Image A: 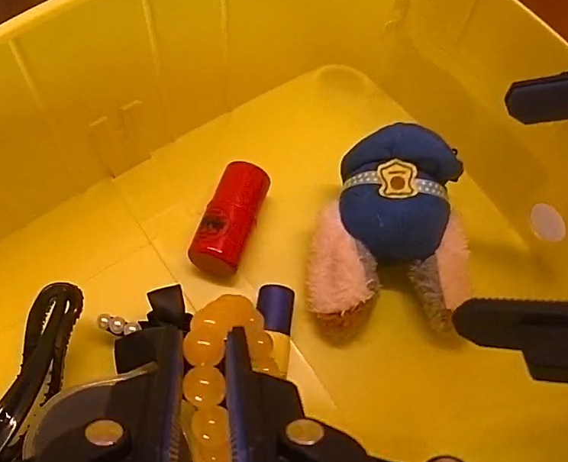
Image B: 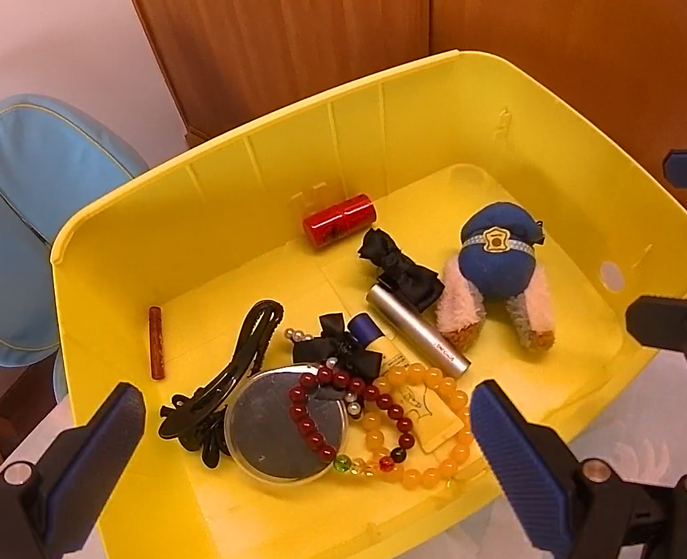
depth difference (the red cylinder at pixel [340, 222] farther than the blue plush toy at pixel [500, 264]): 6 cm.
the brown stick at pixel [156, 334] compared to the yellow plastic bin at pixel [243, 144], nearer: The yellow plastic bin.
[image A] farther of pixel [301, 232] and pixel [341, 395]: Pixel [301, 232].
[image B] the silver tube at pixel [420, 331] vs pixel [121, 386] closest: Pixel [121, 386].
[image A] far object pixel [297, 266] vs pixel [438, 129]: Pixel [438, 129].
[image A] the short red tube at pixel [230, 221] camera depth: 21 cm.
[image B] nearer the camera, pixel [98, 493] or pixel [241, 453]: Pixel [98, 493].
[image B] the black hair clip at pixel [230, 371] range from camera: 25 cm.
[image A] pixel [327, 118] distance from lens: 28 cm.
